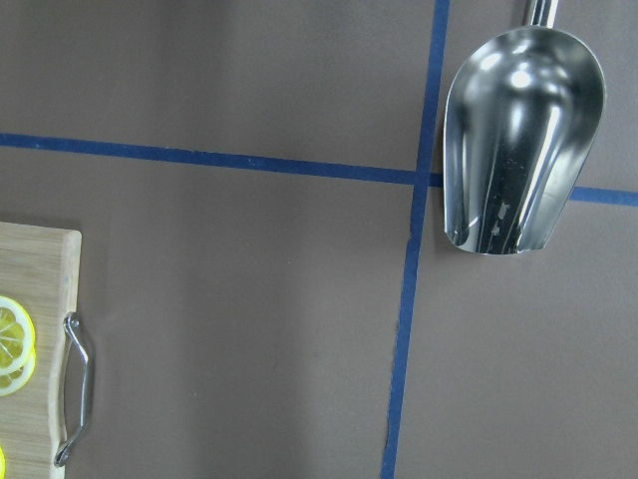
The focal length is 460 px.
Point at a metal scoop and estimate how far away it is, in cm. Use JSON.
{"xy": [525, 99], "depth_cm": 30.2}
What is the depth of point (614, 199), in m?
0.328
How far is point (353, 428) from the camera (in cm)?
34.9
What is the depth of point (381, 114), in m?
0.333
